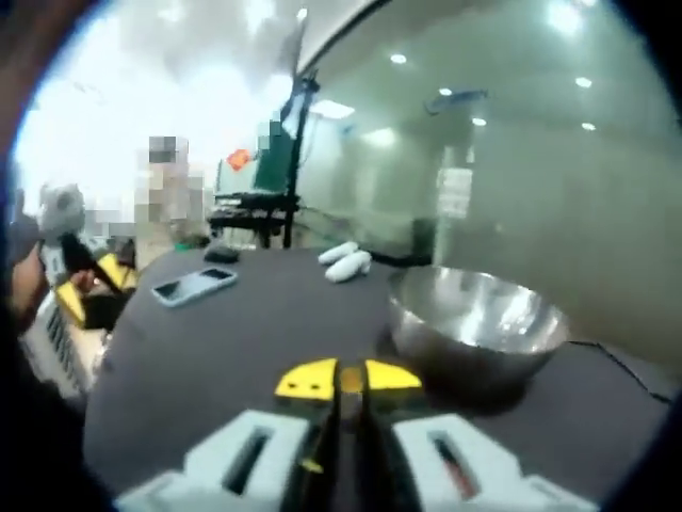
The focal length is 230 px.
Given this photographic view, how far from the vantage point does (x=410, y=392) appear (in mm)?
75

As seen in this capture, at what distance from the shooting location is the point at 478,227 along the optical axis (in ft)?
1.67

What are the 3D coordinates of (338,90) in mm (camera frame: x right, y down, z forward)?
(-76, -1003, 1068)

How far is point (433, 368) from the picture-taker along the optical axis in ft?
0.51

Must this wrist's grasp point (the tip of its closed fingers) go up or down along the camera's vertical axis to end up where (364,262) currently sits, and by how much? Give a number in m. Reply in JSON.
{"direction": "up", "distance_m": 0.044}

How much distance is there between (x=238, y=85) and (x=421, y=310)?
3258 millimetres

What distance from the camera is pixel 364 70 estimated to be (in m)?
0.85

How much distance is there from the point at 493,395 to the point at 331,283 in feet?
1.15

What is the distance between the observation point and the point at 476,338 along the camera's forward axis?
229 mm

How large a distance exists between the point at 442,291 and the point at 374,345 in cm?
10.9

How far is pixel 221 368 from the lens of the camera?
0.18 metres

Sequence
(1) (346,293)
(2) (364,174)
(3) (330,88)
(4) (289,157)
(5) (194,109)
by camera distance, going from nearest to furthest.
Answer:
(1) (346,293) → (4) (289,157) → (2) (364,174) → (3) (330,88) → (5) (194,109)

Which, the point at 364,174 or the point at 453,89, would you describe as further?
the point at 364,174

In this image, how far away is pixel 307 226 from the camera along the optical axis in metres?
1.49

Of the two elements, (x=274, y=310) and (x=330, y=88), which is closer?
(x=274, y=310)

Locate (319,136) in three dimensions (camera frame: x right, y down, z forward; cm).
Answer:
(-20.7, -78.8, 129.1)

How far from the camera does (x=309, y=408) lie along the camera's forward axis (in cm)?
6.3

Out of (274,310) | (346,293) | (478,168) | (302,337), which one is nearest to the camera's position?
(302,337)

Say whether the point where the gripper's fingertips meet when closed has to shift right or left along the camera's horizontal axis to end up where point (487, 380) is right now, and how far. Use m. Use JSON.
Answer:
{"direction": "right", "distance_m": 0.088}

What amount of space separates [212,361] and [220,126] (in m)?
3.10

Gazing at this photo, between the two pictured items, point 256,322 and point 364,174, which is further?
point 364,174

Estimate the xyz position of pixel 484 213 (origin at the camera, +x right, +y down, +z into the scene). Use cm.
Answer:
(33.8, -11.2, 49.1)

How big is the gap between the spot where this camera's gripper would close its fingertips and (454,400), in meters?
0.12

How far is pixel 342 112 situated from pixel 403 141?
0.55m

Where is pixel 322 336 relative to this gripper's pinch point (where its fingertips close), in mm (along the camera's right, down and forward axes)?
(-47, 42, 137)

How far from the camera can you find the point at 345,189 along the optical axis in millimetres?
1059

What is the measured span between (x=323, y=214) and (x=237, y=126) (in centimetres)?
215.5
